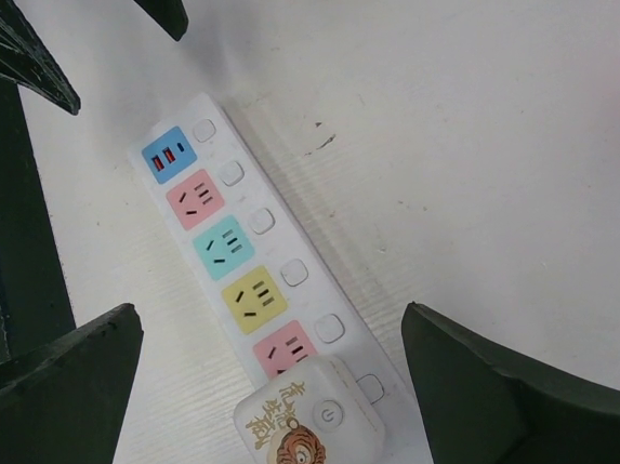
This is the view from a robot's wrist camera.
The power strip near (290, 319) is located 14.0 centimetres from the end effector's fingertips.
